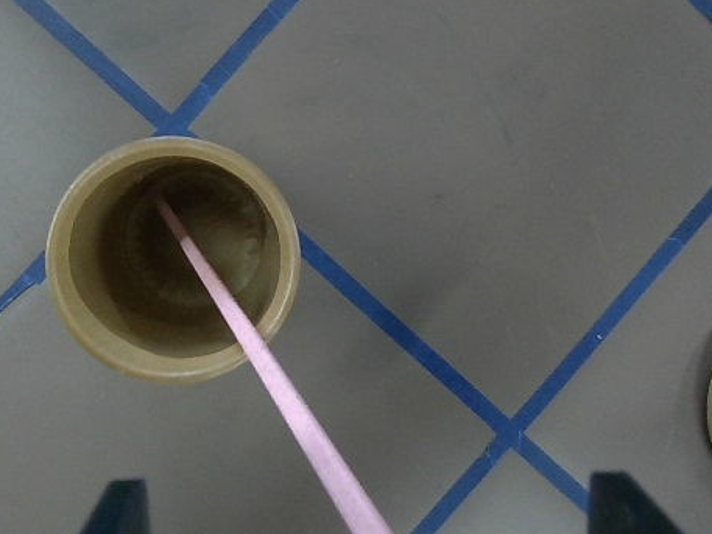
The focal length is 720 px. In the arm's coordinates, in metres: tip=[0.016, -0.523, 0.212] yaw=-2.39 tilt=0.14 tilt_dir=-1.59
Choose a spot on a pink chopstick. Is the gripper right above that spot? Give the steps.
Pink chopstick: pixel (278, 379)
Spot straight below the gripper: (351, 466)
Offset right in the picture: about -0.017 m
Offset up in the picture: about 0.016 m
Picture right, in the arm's axes = (cos(yaw), sin(yaw)) = (cos(-2.39), sin(-2.39)) = (-0.731, -0.683)
Picture up, in the arm's axes = (-sin(yaw), cos(yaw)) = (0.683, -0.731)
Move = offset right * picture right + offset up * picture up = -0.017 * (-0.731, -0.683) + 0.016 * (0.683, -0.731) = (0.023, 0.000) m
Goal = tip + move = (0.016, -0.523) + (0.023, 0.000) = (0.039, -0.523) m
Length of the move = sqrt(0.023^2 + 0.000^2) = 0.023 m
Lined up (within 0.02 m)? 0.023 >= 0.02, so no
